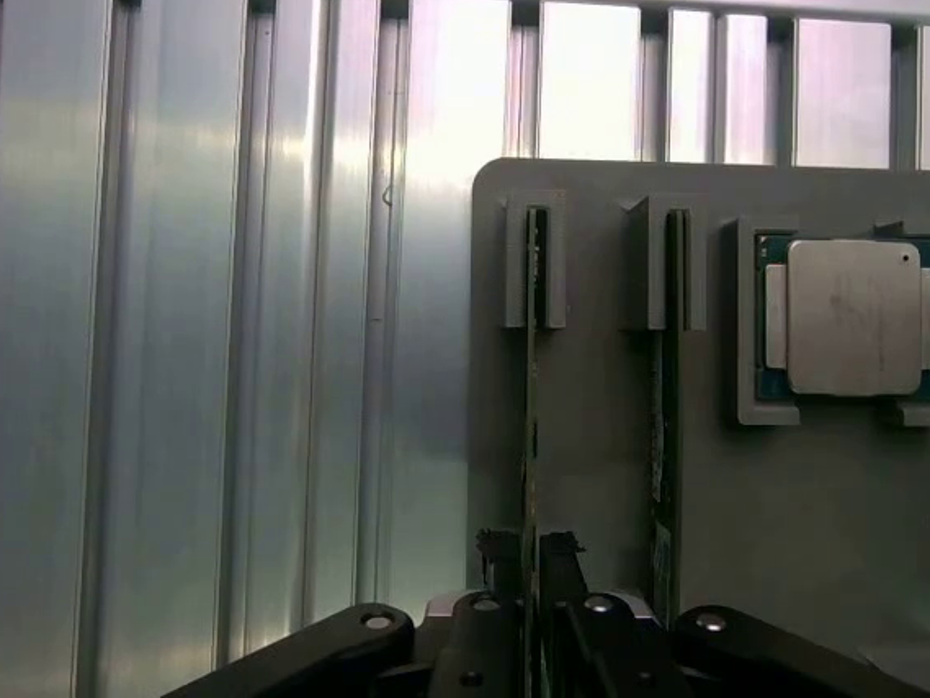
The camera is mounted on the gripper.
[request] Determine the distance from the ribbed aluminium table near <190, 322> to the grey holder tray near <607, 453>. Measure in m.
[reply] Best guess: 0.127 metres.
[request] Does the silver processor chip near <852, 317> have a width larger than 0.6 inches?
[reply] yep
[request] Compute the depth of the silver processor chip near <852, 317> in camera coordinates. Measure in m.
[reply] It's roughly 0.175 metres from the lens.
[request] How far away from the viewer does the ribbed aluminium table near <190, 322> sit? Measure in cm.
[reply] Close to 18.8 centimetres.
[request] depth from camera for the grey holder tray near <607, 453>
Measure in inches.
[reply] Roughly 7.2 inches.
